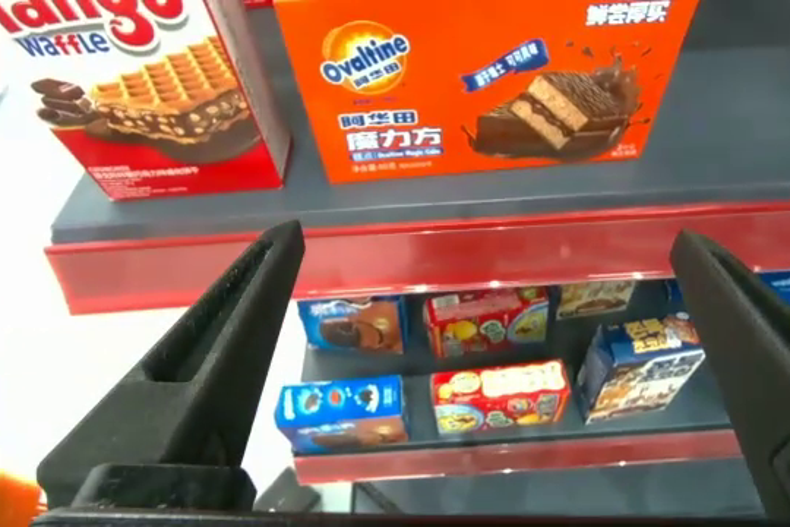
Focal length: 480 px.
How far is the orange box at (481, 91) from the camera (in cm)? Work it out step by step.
Physical size ~ 17.0 cm
Edges: (302, 91), (663, 91)
Size in the image = 663 - 302 = 361 px
Depth = focal length * physical size / size in the image = 480 * 17.0 / 361 = 22.6 cm
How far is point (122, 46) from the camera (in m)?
0.195
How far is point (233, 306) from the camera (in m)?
0.096
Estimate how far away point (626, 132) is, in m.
0.249
